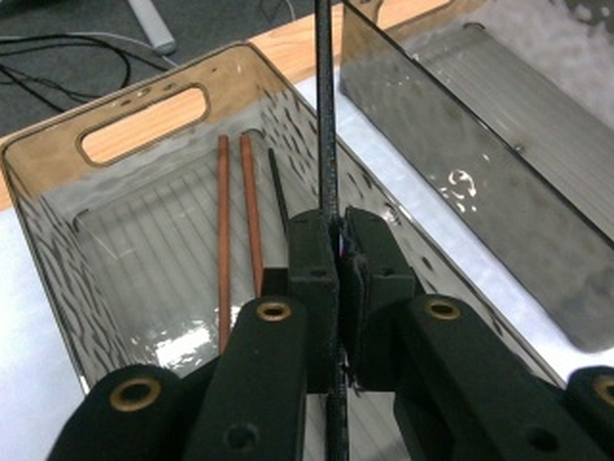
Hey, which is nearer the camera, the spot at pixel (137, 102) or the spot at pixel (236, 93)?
the spot at pixel (137, 102)
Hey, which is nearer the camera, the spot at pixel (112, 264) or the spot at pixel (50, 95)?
the spot at pixel (112, 264)
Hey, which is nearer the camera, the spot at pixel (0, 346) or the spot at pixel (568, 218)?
the spot at pixel (568, 218)
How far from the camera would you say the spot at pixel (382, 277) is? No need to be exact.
8 centimeters
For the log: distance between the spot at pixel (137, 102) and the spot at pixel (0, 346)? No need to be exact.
17 centimeters
